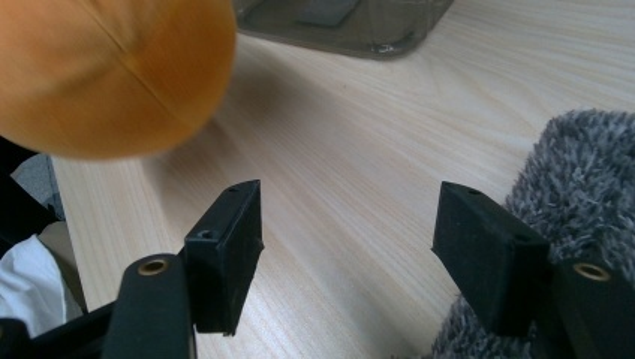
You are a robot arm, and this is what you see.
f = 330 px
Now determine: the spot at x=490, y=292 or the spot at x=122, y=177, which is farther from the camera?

The spot at x=122, y=177.

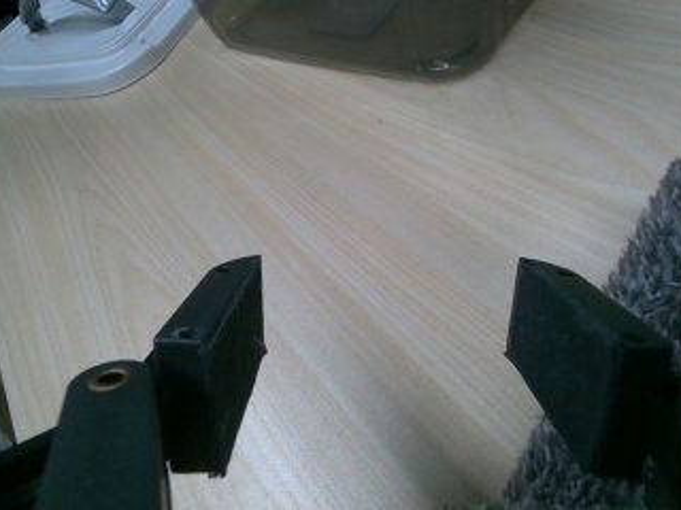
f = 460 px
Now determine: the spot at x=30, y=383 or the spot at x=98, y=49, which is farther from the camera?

The spot at x=98, y=49.

